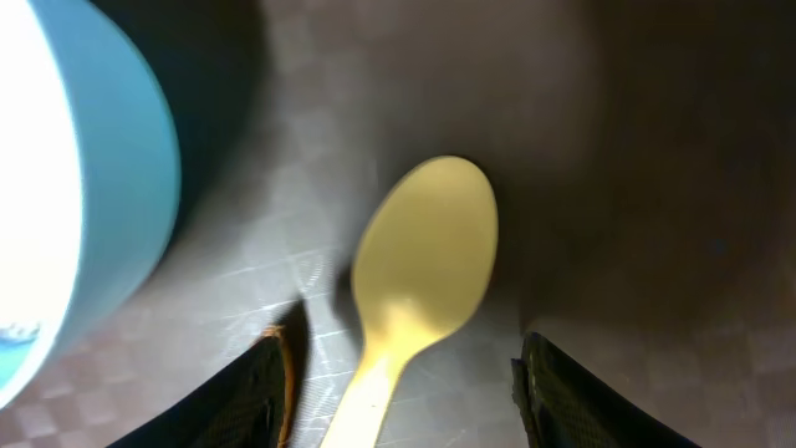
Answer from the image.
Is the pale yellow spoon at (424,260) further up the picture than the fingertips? yes
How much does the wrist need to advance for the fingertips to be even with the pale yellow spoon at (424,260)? 0.7in
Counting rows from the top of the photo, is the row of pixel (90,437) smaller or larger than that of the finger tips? larger
